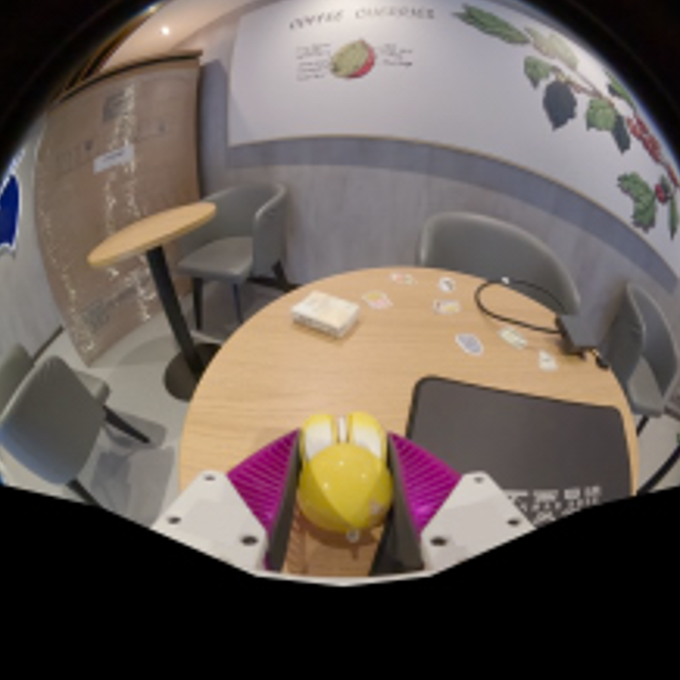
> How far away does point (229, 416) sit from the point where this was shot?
~8.6in
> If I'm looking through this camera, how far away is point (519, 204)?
~36.3in
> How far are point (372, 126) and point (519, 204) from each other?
~30.0in
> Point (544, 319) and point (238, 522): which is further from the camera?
point (544, 319)
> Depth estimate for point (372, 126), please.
~37.9in
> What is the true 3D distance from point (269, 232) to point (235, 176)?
~25.5in
